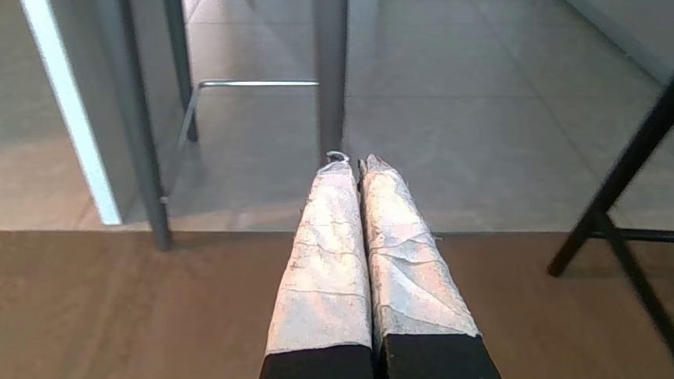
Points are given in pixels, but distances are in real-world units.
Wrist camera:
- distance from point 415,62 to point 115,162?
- Approximately 111.2 cm.
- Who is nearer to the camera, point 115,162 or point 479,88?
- Point 115,162.
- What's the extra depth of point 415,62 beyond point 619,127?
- Approximately 32.4 cm.
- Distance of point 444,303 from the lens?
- Approximately 9.0 cm.
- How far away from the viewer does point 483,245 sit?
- Approximately 106.4 cm.
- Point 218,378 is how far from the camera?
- Approximately 80.4 cm.
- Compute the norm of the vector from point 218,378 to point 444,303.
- Approximately 80.0 cm.
